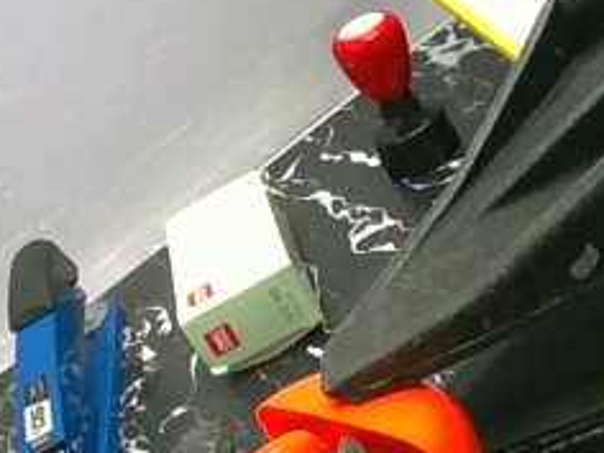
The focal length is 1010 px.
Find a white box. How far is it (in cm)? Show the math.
Pixel: (244, 293)
Endpoints: (176, 305), (296, 248)
Size in the image = sqrt((296 - 176)**2 + (305 - 248)**2) = 133 px
Actual size ~ 5.8 cm
Depth = focal length * actual size / size in the image = 1010 * 5.8 / 133 = 44.0 cm
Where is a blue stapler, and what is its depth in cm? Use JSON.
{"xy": [67, 341], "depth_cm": 47.6}
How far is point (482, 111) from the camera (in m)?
0.517
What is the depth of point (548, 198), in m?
0.153
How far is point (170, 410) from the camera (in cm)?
45.5
